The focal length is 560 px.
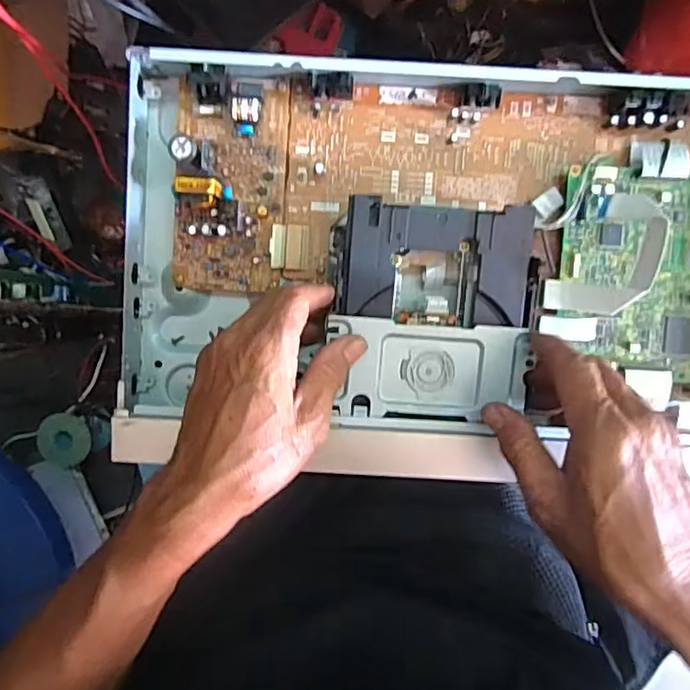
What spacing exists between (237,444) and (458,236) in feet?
0.636

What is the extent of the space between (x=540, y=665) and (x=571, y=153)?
33.4cm

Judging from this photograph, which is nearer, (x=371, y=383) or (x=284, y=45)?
(x=371, y=383)

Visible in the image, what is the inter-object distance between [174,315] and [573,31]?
1.728 feet

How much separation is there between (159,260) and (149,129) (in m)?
0.093

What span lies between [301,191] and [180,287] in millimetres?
110

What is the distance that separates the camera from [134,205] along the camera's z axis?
37.7cm

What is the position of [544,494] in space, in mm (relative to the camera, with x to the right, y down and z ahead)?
(110, 82, 315)

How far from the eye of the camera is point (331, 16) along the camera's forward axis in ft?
2.217

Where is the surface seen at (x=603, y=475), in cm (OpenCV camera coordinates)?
(13.0, 6.5, 28.8)

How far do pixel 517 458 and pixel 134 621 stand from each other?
9.24 inches

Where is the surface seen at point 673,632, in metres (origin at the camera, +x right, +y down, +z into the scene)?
(0.161, 0.141, 0.283)

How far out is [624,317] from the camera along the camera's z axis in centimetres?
39.6

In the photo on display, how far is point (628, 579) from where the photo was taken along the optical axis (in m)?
0.289

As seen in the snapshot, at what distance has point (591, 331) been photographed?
387mm

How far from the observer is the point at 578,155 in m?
0.399

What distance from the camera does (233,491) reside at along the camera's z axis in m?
0.302

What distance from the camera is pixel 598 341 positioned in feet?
1.305

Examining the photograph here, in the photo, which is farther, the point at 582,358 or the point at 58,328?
the point at 58,328

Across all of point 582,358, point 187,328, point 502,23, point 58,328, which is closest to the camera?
point 582,358

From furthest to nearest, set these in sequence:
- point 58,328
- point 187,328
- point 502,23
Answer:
point 58,328 > point 502,23 > point 187,328

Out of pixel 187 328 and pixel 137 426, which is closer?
pixel 137 426

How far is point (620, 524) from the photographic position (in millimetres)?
287
